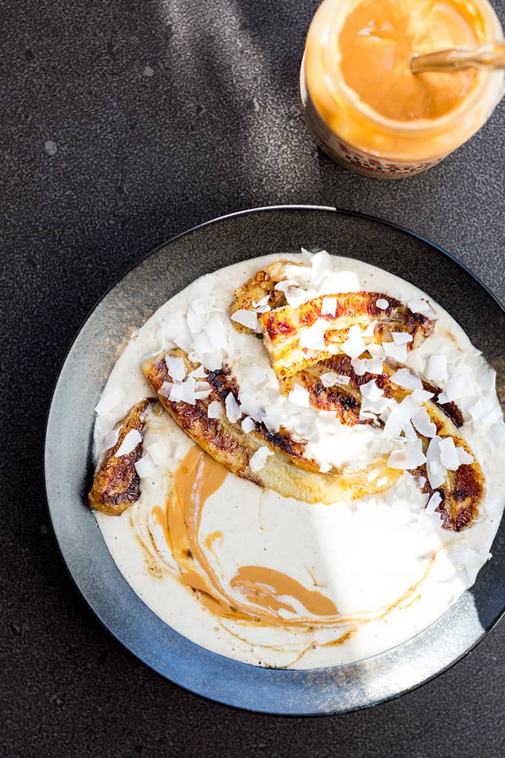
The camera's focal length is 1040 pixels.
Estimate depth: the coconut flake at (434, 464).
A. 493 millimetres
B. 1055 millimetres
A.
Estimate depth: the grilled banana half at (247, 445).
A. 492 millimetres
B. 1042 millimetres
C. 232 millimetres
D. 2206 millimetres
A.
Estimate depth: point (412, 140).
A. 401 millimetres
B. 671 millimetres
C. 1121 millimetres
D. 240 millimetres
A.
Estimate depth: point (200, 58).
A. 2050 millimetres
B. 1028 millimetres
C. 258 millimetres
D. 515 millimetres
D.
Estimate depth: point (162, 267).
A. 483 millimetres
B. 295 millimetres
A.
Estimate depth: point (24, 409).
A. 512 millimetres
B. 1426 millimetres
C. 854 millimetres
A.
